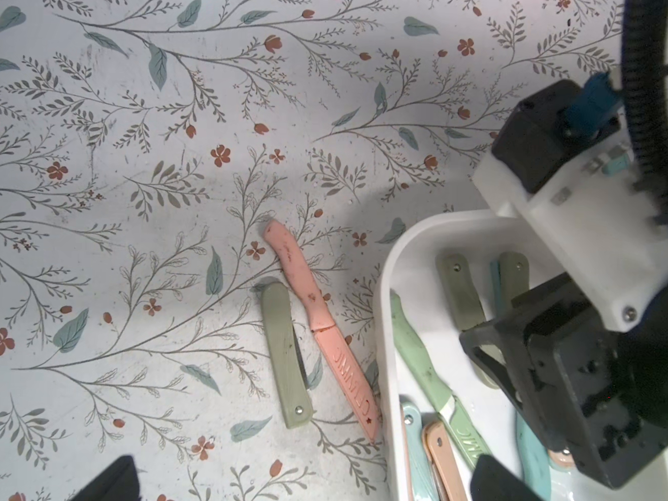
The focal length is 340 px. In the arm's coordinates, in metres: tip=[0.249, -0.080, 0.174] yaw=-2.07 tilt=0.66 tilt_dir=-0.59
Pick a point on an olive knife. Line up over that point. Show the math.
Olive knife: pixel (284, 355)
Where the gripper would land: (288, 395)
Offset right in the image ≈ -0.003 m
Offset up in the image ≈ 0.027 m
Image right, in the arm's axes = (cos(yaw), sin(yaw)) = (cos(-2.07), sin(-2.07)) = (-0.479, -0.878)
Image up, in the arm's axes = (-sin(yaw), cos(yaw)) = (0.878, -0.479)
Move = offset right × image right + offset up × image up = -0.003 × (-0.479, -0.878) + 0.027 × (0.878, -0.479) = (0.025, -0.010) m
New position = tip + move = (0.249, -0.080) + (0.025, -0.010) = (0.274, -0.090) m
Distance to move = √(0.025² + (-0.010)²) = 0.027 m
Lined up to begin with (within 0.02 m)? 0.027 ≥ 0.02, so no
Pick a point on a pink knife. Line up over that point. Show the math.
Pink knife: pixel (312, 312)
Where the gripper would land: (288, 395)
Offset right in the image ≈ 0.019 m
Offset up in the image ≈ 0.056 m
Image right, in the arm's axes = (cos(yaw), sin(yaw)) = (cos(-2.07), sin(-2.07)) = (-0.479, -0.878)
Image up, in the arm's axes = (-sin(yaw), cos(yaw)) = (0.878, -0.479)
Move = offset right × image right + offset up × image up = 0.019 × (-0.479, -0.878) + 0.056 × (0.878, -0.479) = (0.040, -0.044) m
New position = tip + move = (0.249, -0.080) + (0.040, -0.044) = (0.289, -0.124) m
Distance to move = √(0.040² + (-0.044)²) = 0.059 m
Lined up to begin with (within 0.02 m)? 0.059 ≥ 0.02, so no
